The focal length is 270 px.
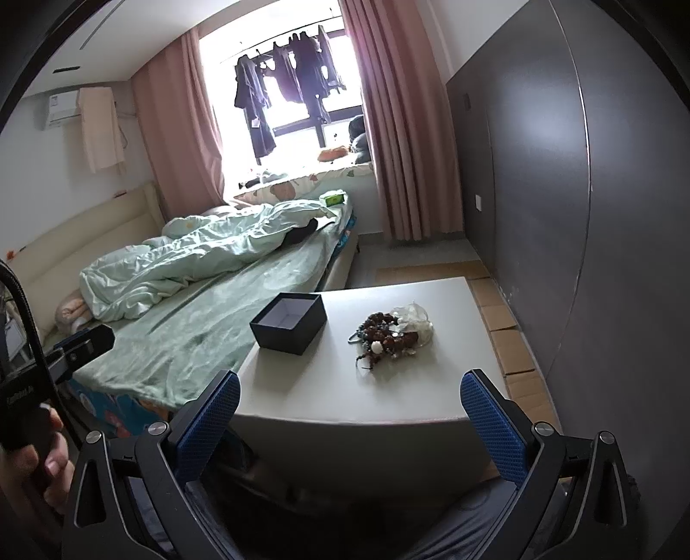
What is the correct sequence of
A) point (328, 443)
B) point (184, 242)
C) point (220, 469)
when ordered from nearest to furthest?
point (328, 443), point (220, 469), point (184, 242)

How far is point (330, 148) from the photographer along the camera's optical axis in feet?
7.380

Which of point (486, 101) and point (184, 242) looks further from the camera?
point (184, 242)

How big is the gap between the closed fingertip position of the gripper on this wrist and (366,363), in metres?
0.281

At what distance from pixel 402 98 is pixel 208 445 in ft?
6.057

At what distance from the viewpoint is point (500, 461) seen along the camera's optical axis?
0.218 ft

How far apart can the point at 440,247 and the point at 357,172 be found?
2.585 feet

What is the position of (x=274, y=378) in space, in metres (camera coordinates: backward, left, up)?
(-0.406, 0.121, -0.132)

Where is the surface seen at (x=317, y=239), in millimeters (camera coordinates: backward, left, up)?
(-1037, 124, 229)

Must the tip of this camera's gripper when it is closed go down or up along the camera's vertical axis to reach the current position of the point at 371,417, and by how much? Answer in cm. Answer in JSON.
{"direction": "down", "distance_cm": 11.4}

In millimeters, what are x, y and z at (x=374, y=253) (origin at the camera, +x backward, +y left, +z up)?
(-1872, -186, 308)

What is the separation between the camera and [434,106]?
1.322 meters

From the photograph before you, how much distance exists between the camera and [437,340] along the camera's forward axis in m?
0.406

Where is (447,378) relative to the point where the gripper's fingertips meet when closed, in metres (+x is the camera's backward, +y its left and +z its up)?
(-0.207, -0.135, -0.075)

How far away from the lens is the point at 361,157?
1755 mm

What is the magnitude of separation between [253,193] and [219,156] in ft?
1.438

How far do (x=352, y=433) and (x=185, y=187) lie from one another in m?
2.392

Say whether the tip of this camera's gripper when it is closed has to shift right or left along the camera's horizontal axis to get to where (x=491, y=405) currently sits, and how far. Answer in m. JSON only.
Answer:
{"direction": "right", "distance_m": 0.049}

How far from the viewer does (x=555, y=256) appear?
1.979ft

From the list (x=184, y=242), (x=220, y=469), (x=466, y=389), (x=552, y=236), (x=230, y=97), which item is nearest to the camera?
(x=466, y=389)

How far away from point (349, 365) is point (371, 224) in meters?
1.687

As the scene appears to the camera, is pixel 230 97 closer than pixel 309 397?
No

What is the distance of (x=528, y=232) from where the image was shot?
76.9cm

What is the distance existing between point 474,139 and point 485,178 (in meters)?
0.243

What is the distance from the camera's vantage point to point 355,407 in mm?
330

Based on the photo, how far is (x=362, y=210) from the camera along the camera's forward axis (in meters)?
1.892
